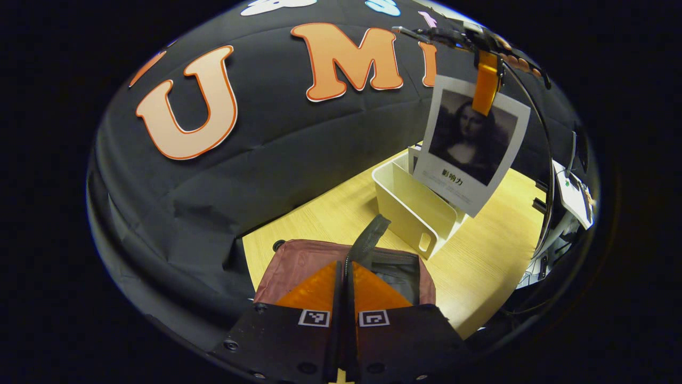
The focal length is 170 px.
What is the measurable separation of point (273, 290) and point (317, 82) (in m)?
0.555

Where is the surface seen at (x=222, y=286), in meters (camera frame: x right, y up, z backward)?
(-0.397, -0.353, -0.380)

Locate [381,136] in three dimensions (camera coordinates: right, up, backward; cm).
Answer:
(15.9, 25.2, -61.0)

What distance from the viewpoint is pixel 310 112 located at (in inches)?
15.37

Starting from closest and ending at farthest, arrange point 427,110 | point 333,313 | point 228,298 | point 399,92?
point 333,313
point 228,298
point 399,92
point 427,110

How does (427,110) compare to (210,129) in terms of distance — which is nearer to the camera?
(210,129)

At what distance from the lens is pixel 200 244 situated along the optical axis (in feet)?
1.290

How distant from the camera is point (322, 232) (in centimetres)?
52.9

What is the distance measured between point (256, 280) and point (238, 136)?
48.0 centimetres

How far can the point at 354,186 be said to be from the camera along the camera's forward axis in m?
0.650

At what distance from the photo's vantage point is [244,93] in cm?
26.0

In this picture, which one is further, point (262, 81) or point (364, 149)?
point (364, 149)

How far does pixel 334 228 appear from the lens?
0.530 metres

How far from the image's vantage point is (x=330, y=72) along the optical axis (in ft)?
1.065

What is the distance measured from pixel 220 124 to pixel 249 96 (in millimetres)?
96

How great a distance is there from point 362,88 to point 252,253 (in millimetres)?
709

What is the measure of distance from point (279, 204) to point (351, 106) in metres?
0.432

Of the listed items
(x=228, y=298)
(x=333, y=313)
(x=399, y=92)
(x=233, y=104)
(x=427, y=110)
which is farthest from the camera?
(x=427, y=110)

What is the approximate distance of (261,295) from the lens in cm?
26.9

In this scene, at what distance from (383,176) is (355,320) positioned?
1.316 ft

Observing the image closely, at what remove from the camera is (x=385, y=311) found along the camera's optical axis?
0.202 ft

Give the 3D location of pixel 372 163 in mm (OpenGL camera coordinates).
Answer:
(134, 145, -692)

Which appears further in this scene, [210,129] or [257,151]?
[257,151]
